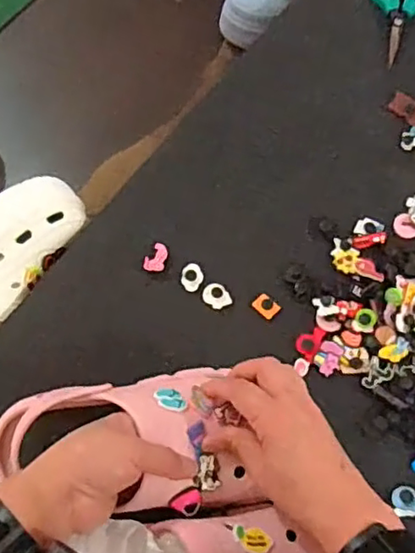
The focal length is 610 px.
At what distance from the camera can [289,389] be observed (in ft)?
1.452

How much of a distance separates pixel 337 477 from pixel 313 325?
0.679 feet

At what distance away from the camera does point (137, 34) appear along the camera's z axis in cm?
86.0

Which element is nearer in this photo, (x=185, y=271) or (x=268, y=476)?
(x=268, y=476)

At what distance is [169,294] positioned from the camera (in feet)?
1.993

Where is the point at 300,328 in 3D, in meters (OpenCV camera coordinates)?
(0.089, 0.051, 0.590)

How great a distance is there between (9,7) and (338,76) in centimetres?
49.0

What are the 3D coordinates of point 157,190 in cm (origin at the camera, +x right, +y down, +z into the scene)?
(-5.2, -8.9, 63.5)

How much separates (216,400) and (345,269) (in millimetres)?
211

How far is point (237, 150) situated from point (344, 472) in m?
0.366

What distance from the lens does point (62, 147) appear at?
2.663 feet

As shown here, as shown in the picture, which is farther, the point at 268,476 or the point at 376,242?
the point at 376,242

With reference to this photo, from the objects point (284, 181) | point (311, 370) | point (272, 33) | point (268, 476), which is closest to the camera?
point (268, 476)

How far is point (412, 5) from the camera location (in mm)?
729

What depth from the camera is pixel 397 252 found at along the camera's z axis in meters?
0.615

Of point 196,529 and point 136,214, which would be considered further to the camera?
point 136,214

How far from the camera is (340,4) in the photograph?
740 mm

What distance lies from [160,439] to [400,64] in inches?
19.96

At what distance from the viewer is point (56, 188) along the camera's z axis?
64.9cm

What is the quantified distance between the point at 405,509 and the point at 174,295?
11.22 inches

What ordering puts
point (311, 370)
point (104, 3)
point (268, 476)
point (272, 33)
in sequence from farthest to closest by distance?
point (104, 3)
point (272, 33)
point (311, 370)
point (268, 476)

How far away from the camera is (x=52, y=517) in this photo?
383 millimetres

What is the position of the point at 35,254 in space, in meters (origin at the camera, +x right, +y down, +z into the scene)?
(-0.178, -0.022, 0.629)
